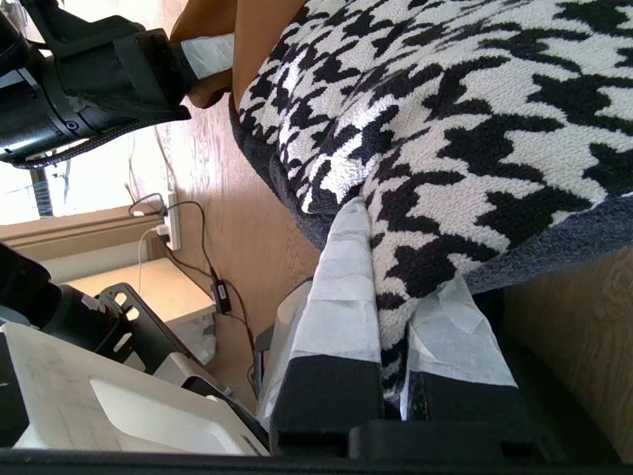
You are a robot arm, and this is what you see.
Is the spot at (39,232) farther from the camera than the spot at (590,275), or is it the other way around?
the spot at (39,232)
Which is farther away in this picture, the spot at (127,186) or the spot at (614,447)?
the spot at (127,186)
Find the depth of the spot at (157,243).
roughly 61.1 inches
How far back from the lens is the spot at (255,287)?
roughly 44.5 inches
Depth reading at the spot at (626,429)?
roughly 20.9 inches
